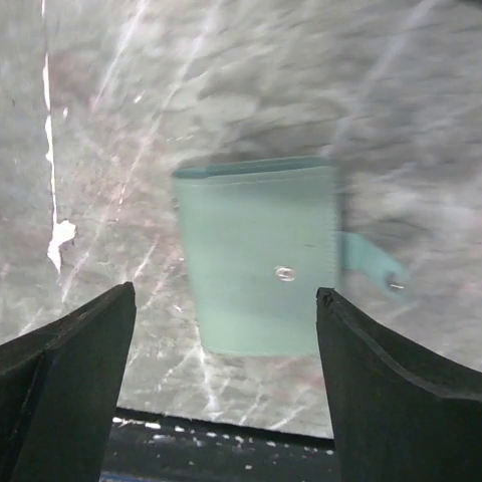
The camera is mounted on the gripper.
Prompt: Do I correct left or right to get aligned with the wallet at [268, 246]?
Response: right

Prompt: how far till the fingertips are even with the wallet at [268, 246]
(in centimetres) Number only.
Response: 5.1

